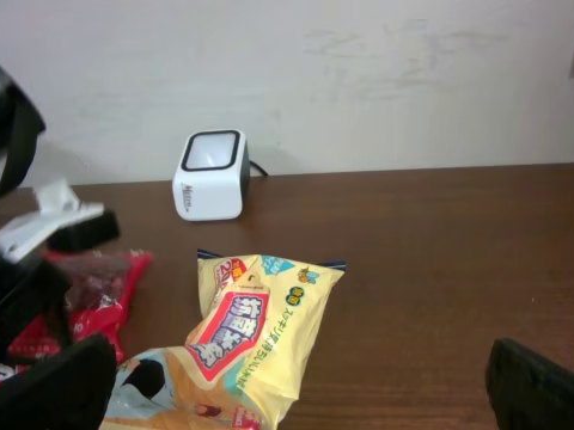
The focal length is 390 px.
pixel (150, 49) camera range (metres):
0.56
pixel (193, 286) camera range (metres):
0.40
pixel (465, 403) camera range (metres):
0.26
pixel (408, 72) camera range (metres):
0.53
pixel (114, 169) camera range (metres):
0.66
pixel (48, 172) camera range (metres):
0.68
